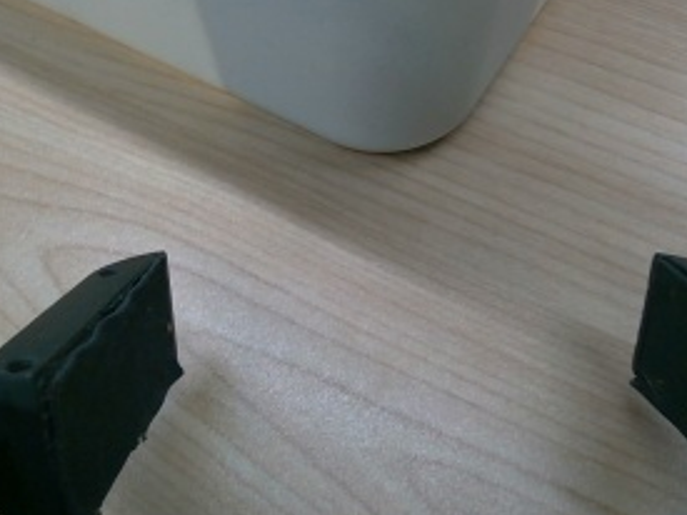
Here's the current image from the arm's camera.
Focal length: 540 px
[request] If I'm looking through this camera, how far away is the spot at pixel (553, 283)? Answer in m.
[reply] The spot at pixel (553, 283) sits about 0.114 meters away.
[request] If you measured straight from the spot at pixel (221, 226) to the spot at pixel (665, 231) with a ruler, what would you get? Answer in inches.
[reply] ~3.9 inches
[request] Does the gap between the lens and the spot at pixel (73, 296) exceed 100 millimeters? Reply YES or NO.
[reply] NO
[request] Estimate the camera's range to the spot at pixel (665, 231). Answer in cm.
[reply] Roughly 11.9 centimeters.
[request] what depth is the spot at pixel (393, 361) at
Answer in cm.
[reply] Close to 10.7 centimeters.
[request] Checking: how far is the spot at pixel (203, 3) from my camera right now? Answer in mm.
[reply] Roughly 112 millimeters.
